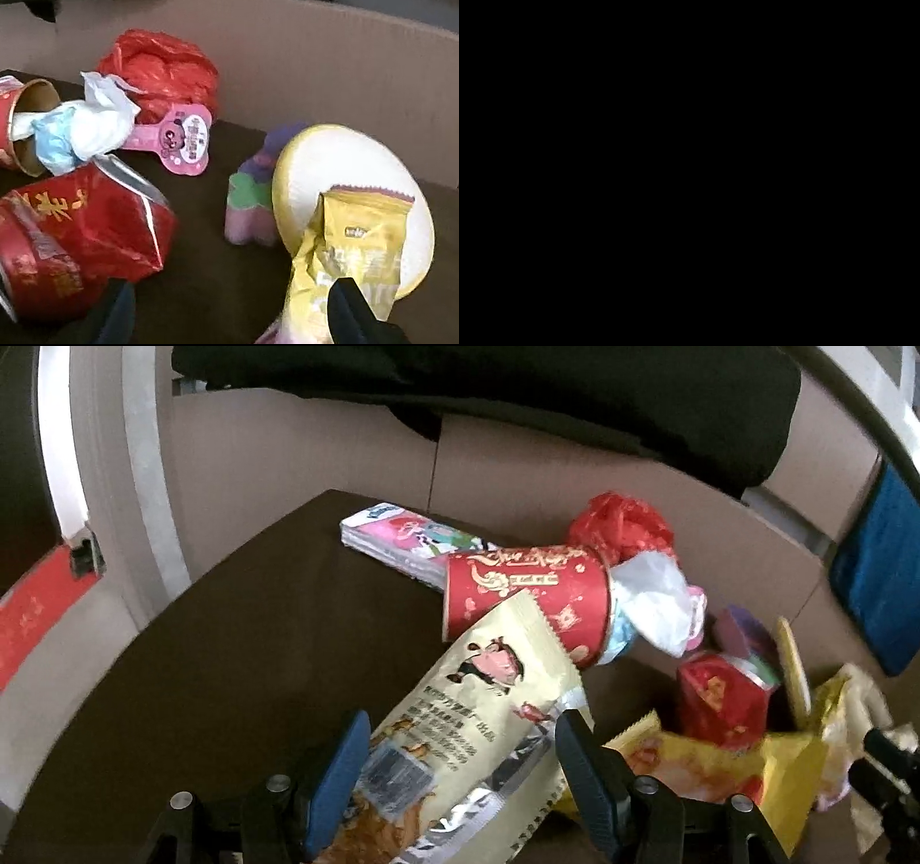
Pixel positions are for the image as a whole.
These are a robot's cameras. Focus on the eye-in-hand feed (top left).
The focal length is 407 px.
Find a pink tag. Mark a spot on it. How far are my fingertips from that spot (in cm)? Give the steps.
Where the fingertips would meet: at (234, 291), depth ≈ 12.9 cm
Pink tag: at (183, 143), depth ≈ 28.9 cm
Forward = object depth - fingertip depth = 28.9 - 12.9 = 16.0 cm
Right of the fingertips ≈ -3.5 cm
Down from the fingertips ≈ -6.3 cm
Straight-line distance = √(forward² + right² + down²) = √(16.0² + (-3.5)² + (-6.3)²) = 17.5 cm
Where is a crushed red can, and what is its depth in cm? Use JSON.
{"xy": [81, 248], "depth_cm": 18.1}
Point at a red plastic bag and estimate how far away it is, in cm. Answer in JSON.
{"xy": [161, 69], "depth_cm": 30.9}
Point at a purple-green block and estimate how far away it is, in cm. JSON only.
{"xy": [253, 195], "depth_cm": 22.7}
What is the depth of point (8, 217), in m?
0.172
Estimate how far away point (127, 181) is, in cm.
20.6
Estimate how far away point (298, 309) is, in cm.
16.4
